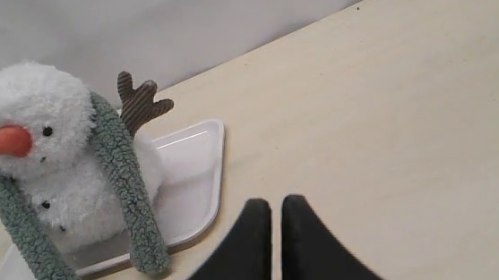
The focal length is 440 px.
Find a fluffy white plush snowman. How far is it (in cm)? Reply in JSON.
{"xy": [32, 110], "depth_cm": 36.1}
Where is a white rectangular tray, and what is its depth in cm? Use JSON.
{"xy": [192, 152], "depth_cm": 52.6}
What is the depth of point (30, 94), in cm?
36.4
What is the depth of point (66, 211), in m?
0.394
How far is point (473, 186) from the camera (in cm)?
33.0
